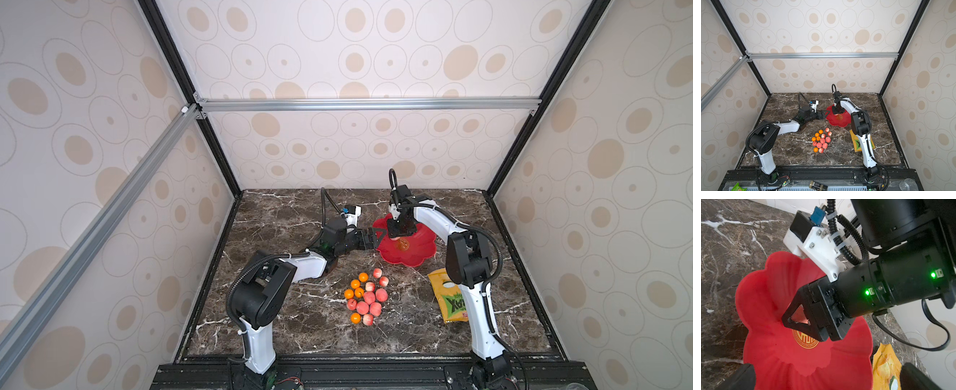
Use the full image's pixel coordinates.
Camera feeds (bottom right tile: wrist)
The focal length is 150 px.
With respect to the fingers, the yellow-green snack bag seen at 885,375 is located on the right.
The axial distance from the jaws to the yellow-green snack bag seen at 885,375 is 147 millimetres.
